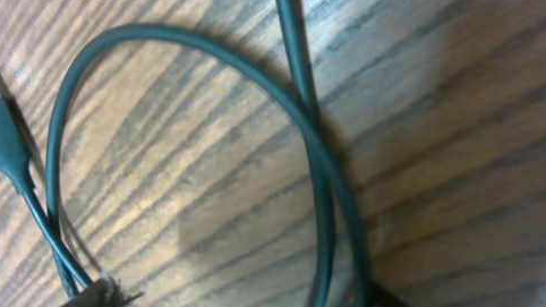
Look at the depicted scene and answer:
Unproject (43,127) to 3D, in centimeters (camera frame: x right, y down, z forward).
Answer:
(-8.8, -1.0, 13.5)

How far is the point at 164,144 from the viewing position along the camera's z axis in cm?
11.3

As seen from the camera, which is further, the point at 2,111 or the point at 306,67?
the point at 2,111

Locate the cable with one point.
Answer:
(323, 188)

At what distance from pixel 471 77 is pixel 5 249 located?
211 millimetres

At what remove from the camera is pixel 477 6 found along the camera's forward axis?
7.3 cm

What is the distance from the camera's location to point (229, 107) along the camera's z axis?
0.101 metres

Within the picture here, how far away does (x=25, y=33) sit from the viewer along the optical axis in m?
0.124

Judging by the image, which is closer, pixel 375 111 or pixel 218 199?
pixel 375 111

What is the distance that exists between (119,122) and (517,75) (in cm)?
10.7

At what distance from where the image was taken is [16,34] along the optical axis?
0.413 feet

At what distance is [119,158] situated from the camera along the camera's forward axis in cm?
12.3

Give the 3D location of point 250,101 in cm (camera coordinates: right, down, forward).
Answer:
(-0.6, -1.4, 9.8)

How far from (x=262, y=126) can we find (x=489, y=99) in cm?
5.1

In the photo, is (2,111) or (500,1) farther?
(2,111)

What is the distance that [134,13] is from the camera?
104 millimetres

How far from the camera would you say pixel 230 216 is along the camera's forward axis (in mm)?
111

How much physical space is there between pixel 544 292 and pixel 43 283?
0.636 feet
